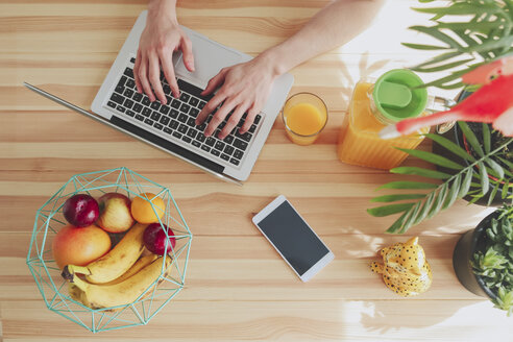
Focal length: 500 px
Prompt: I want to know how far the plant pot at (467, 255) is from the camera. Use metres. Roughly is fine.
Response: ~0.85 m.

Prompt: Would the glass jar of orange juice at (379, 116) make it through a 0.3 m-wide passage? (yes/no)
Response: Yes.

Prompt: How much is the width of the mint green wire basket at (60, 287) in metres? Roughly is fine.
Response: ~0.29 m.

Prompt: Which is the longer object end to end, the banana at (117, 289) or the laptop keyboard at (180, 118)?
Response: The laptop keyboard.

